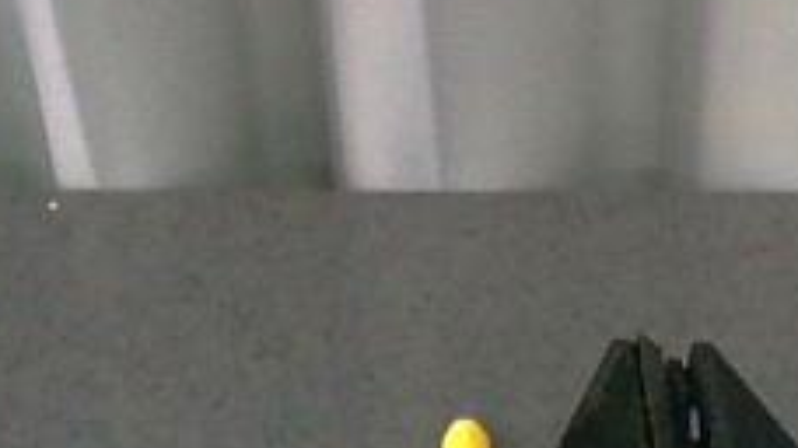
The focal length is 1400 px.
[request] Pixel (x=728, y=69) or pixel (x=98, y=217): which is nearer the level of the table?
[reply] Pixel (x=98, y=217)
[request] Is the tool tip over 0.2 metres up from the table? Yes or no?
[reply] Yes
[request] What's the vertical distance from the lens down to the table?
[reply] 0.354 metres
